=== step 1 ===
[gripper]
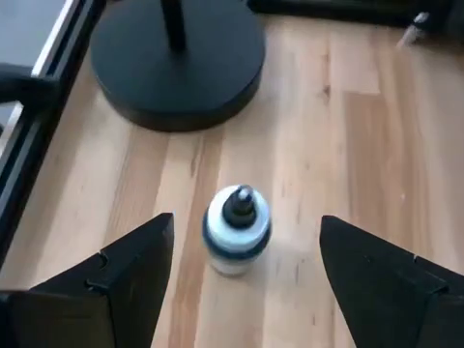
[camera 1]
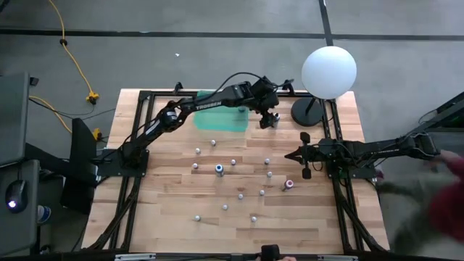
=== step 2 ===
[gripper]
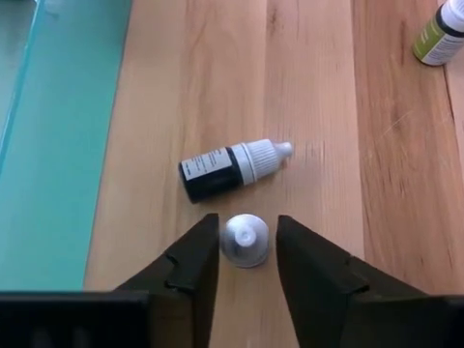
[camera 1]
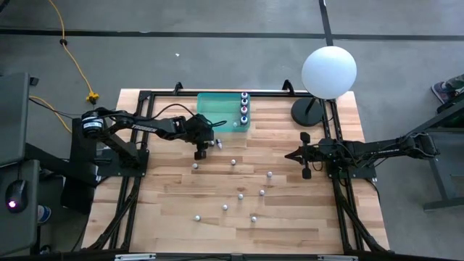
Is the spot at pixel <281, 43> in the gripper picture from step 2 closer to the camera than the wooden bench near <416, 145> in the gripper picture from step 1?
Yes.
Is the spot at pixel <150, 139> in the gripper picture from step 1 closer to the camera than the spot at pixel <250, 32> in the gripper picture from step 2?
No.
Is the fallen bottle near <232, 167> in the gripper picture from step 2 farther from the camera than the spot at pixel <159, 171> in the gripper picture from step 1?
No.
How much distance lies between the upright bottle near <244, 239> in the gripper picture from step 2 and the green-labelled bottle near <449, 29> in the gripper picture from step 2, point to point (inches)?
5 inches.
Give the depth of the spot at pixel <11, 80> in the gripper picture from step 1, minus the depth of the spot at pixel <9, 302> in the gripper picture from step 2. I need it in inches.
8 inches.
